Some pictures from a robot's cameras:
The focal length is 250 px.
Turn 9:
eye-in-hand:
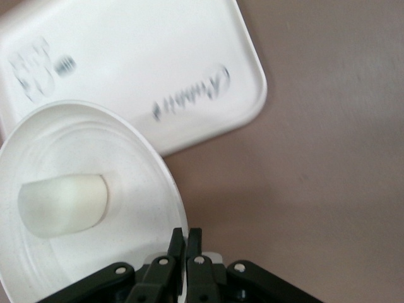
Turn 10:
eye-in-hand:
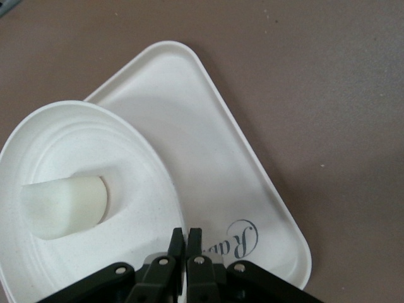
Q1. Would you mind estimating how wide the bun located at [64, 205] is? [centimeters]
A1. 4 centimetres

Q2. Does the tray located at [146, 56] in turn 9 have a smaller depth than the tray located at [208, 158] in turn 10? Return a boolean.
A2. false

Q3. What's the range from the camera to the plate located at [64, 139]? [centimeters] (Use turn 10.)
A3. 18 centimetres

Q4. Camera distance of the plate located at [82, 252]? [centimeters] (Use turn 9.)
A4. 19 centimetres

